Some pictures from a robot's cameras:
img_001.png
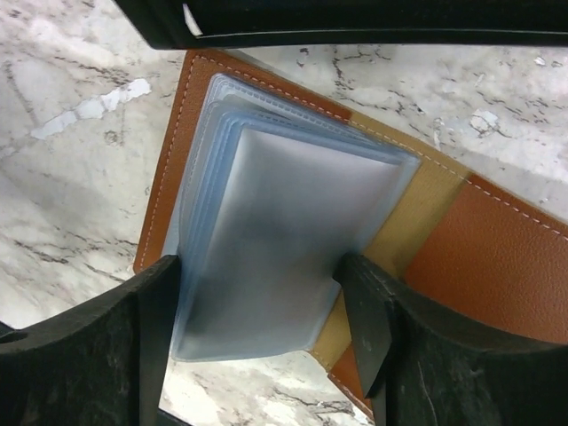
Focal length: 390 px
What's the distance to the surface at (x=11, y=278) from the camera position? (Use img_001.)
0.205 meters
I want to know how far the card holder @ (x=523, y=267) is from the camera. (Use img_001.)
0.131 meters
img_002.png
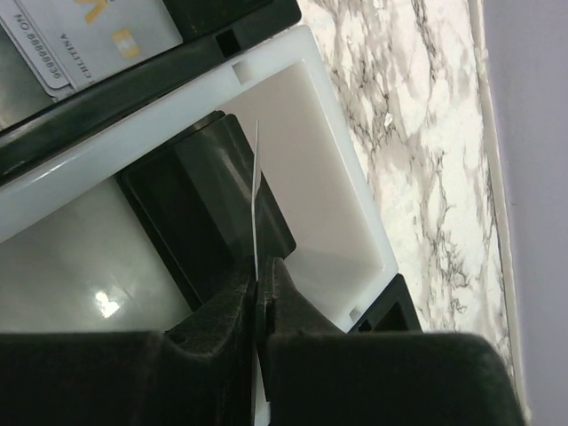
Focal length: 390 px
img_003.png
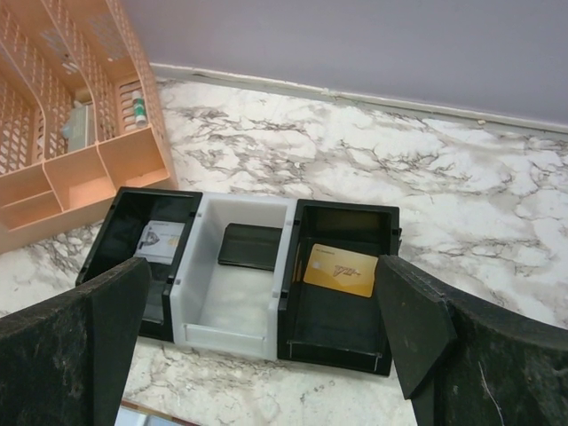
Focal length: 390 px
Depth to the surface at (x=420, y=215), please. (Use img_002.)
0.332 meters
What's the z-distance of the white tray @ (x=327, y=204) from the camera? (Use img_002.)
0.183 meters
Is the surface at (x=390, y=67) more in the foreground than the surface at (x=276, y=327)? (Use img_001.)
Yes
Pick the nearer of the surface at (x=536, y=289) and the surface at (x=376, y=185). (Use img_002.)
The surface at (x=376, y=185)
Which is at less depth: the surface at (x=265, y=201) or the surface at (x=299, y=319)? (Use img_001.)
The surface at (x=265, y=201)
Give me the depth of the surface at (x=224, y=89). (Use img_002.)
0.122 meters
